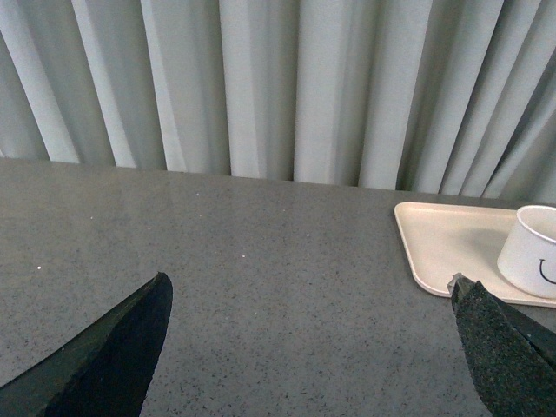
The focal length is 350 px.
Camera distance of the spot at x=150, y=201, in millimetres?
Roughly 631 mm
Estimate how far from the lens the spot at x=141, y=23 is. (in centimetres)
Roughly 58.4 cm
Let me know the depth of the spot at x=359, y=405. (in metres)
Roughly 0.308 m
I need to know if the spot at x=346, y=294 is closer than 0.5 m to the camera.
Yes
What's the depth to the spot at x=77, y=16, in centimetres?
Roughly 55.5 cm
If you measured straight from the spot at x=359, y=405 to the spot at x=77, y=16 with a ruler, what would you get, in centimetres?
Roughly 67.7 cm
